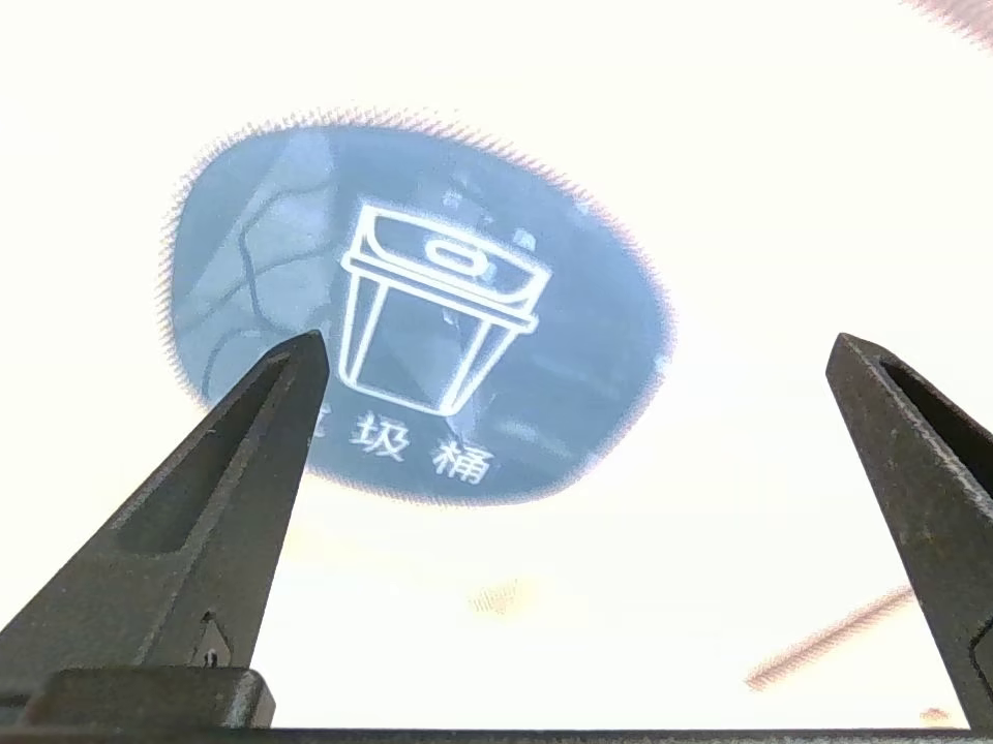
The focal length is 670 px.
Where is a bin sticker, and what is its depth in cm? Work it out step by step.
Pixel: (419, 311)
Edge pixels: (170, 233), (653, 394)
Size in pixels = sqrt((653 - 170)^2 + (394 - 233)^2) = 509 px
Physical size ≈ 9.8 cm
Distance = focal length * physical size / size in pixels = 670 * 9.8 / 509 = 12.9 cm
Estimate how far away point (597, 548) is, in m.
0.182
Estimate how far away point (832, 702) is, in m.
0.241
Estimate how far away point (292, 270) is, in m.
0.123
